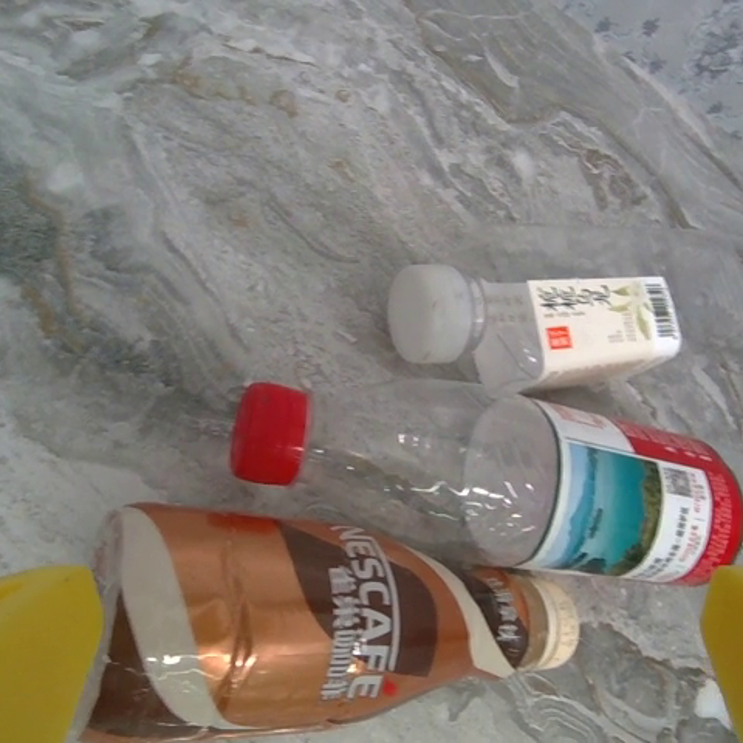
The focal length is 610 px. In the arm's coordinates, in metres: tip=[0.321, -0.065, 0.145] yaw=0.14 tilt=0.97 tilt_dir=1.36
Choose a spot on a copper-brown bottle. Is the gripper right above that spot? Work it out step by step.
Copper-brown bottle: at (254, 626)
Spot straight below the gripper: (278, 620)
Gap right in the image ≈ -0.006 m
Gap up in the image ≈ -0.001 m
Image right, in the arm's axes = (cos(yaw), sin(yaw)) = (cos(0.14), sin(0.14)) = (0.990, 0.140)
Image up, in the arm's axes = (-sin(yaw), cos(yaw)) = (-0.140, 0.990)
Move = gap right * image right + gap up * image up = -0.006 * (0.990, 0.140) + (-0.001) * (-0.140, 0.990) = (-0.006, -0.002) m
Target = tip + move = (0.321, -0.065) + (-0.006, -0.002) = (0.315, -0.067) m
Distance to move = sqrt((-0.006)^2 + (-0.002)^2) = 0.006 m
Lined up (within 0.02 m)? 0.006 < 0.02, so yes
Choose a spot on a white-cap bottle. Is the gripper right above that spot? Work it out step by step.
White-cap bottle: at (547, 333)
Spot straight below the gripper: (278, 620)
Gap right in the image ≈ 0.103 m
Gap up in the image ≈ 0.110 m
Image right, in the arm's axes = (cos(yaw), sin(yaw)) = (cos(0.14), sin(0.14)) = (0.990, 0.140)
Image up, in the arm's axes = (-sin(yaw), cos(yaw)) = (-0.140, 0.990)
Move = gap right * image right + gap up * image up = 0.103 * (0.990, 0.140) + 0.110 * (-0.140, 0.990) = (0.087, 0.123) m
Target = tip + move = (0.321, -0.065) + (0.087, 0.123) = (0.408, 0.058) m
Distance to move = sqrt(0.087^2 + 0.123^2) = 0.151 m
Lined up (within 0.02 m)? 0.151 >= 0.02, so no
